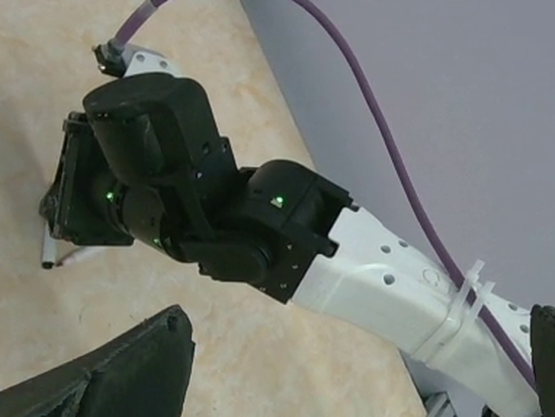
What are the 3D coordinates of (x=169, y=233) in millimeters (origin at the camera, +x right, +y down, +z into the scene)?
(-68, 16, 379)

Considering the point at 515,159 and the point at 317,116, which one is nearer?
the point at 515,159

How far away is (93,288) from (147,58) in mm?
221

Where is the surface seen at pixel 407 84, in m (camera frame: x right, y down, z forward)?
(0.182, -0.172, 0.786)

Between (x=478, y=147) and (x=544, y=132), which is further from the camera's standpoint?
(x=478, y=147)

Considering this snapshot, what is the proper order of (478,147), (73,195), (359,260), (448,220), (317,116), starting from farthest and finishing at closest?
(317,116) > (448,220) > (478,147) > (73,195) > (359,260)

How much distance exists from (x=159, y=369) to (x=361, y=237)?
0.242 m

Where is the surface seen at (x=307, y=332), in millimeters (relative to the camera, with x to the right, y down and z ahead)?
(38, 157, 717)

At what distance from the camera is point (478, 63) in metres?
0.718

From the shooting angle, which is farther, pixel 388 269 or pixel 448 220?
pixel 448 220

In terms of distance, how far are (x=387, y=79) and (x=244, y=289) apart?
362 mm

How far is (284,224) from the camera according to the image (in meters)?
0.341

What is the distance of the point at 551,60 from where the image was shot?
2.175 ft

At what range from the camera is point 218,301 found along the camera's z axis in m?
0.639

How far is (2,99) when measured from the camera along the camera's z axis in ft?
1.817

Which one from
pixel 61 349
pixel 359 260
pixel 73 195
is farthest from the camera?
pixel 61 349

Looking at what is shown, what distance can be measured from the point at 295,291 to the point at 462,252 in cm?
51.1

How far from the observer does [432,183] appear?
80.0 centimetres

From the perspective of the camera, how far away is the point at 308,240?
13.29 inches

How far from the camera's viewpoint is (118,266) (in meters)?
0.572

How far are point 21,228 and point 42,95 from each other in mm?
139

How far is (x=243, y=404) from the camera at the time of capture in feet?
2.014

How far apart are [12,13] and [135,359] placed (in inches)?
22.43
